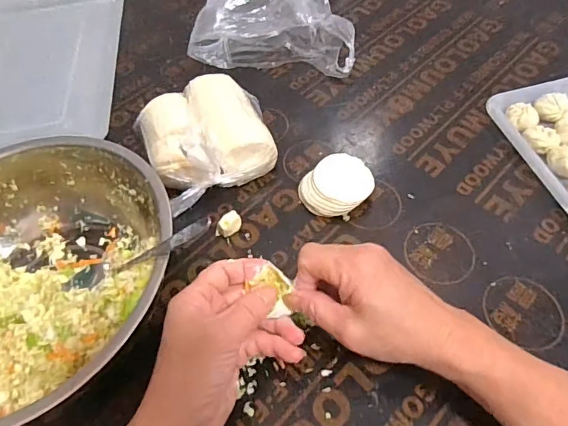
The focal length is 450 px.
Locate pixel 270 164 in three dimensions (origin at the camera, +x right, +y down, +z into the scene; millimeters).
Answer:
(-14, -53, 477)

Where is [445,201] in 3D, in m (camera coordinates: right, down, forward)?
(0.163, -0.013, 0.452)

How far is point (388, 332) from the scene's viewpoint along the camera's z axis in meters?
0.308

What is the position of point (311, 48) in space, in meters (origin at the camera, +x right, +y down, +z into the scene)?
(0.037, -0.224, 0.587)

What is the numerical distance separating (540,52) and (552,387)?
437mm

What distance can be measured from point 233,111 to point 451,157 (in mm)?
240

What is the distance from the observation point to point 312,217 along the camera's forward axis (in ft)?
1.498

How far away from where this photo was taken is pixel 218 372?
1.040 feet

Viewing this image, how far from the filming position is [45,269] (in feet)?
1.445

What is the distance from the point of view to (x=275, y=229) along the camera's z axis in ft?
1.491

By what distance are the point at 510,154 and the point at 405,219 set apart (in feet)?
0.462

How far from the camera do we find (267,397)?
14.58 inches

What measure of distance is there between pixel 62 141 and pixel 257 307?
25.2 centimetres

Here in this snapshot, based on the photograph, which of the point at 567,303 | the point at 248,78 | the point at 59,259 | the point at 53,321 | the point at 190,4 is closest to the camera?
the point at 53,321

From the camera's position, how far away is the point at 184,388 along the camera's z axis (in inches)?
12.19

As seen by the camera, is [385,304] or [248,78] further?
[248,78]

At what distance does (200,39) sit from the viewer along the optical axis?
58.0 cm

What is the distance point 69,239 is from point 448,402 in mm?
376

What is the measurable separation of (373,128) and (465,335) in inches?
10.81

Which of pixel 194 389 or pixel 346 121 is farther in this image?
pixel 346 121

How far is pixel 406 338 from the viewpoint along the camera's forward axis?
12.04 inches

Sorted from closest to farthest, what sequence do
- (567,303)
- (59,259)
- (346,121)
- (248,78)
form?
(567,303), (59,259), (346,121), (248,78)

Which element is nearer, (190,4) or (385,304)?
(385,304)
